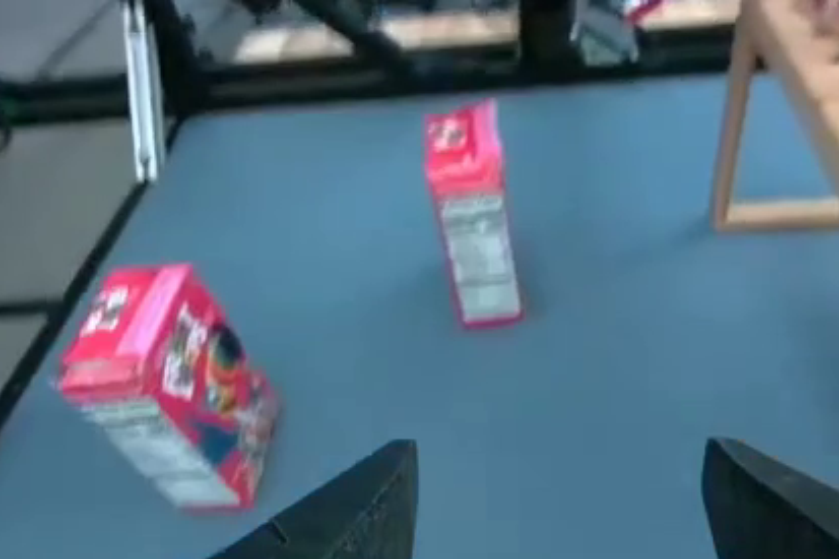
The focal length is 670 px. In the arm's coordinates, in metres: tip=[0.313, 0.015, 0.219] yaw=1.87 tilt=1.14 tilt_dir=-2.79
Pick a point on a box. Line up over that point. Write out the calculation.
Box: at (159, 377)
Spot straight below the gripper: below the picture
Error right in the picture ≈ -0.180 m
Error up in the picture ≈ 0.135 m
Picture right, in the arm's axes = (cos(yaw), sin(yaw)) = (cos(1.87), sin(1.87)) = (-0.295, 0.956)
Picture up, in the arm's axes = (-sin(yaw), cos(yaw)) = (-0.956, -0.295)
Move = error right · picture right + error up · picture up = -0.180 · (-0.295, 0.956) + 0.135 · (-0.956, -0.295) = (-0.076, -0.212) m
Target = tip + move = (0.313, 0.015) + (-0.076, -0.212) = (0.237, -0.197) m
Distance to move = √((-0.076)² + (-0.212)²) = 0.225 m
Lined up to begin with (within 0.02 m)? 0.225 ≥ 0.02, so no
